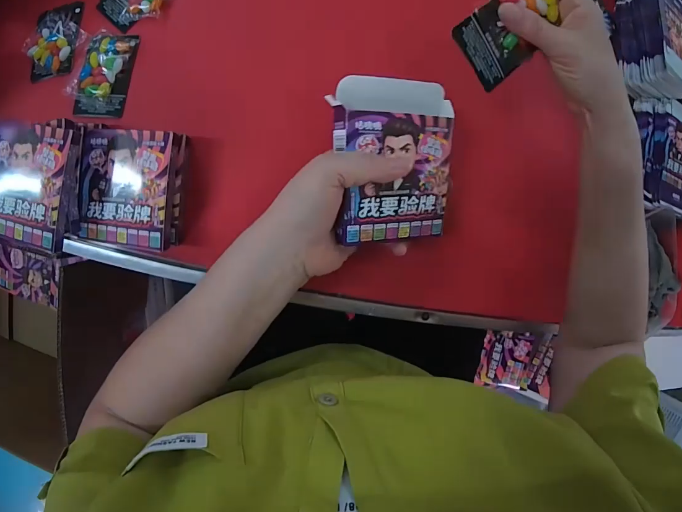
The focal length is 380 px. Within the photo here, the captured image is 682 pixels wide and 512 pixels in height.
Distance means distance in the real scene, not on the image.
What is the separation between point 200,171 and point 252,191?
5.2 centimetres

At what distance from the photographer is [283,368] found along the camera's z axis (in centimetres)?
33.3

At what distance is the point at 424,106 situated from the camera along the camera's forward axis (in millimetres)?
256

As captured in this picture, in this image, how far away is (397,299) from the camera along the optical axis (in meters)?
0.352

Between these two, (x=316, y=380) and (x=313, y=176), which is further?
(x=316, y=380)

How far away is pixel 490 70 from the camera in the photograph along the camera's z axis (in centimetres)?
23.8

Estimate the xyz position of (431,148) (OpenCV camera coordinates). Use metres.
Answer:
(0.067, -0.078, 0.267)

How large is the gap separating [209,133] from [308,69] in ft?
0.364

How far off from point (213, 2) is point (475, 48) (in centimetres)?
24.6

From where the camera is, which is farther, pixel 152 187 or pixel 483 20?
pixel 152 187

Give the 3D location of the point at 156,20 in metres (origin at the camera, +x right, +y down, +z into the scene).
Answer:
(-0.179, -0.223, 0.283)

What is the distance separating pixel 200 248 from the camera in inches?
12.78

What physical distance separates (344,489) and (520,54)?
316 millimetres

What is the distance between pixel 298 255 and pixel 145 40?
10.15 inches

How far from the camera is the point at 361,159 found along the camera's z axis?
0.240 metres

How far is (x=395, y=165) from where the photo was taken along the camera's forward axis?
25.0 cm

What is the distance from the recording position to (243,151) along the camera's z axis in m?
0.326

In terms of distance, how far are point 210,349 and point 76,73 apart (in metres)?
0.289

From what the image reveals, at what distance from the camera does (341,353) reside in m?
0.357

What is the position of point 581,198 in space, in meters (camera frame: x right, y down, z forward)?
(0.197, -0.043, 0.265)
